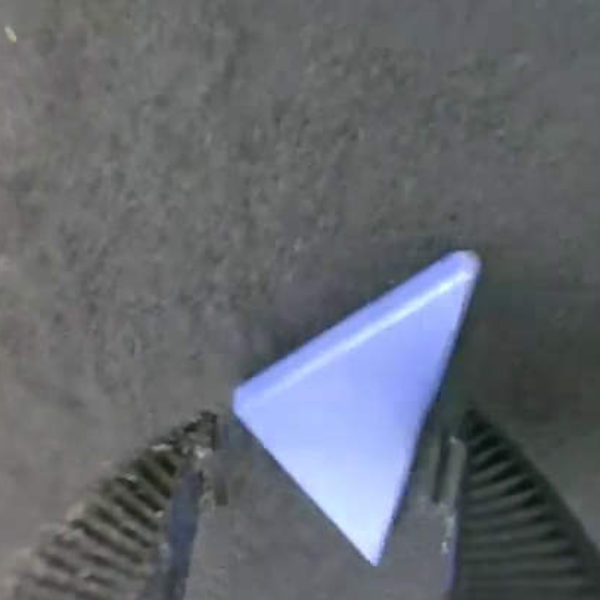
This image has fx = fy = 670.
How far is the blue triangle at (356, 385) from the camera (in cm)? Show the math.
Real size ≈ 2.8 cm
Endpoints: (281, 359), (430, 411)
Size in the image = √((430 - 281)² + (411 - 359)²) = 158 px
Distance from the camera = focal length × real size / size in the image = 670 × 2.8 / 158 = 11.9 cm
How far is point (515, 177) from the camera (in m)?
0.11
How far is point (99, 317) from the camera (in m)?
0.12
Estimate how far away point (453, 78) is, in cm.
9.9
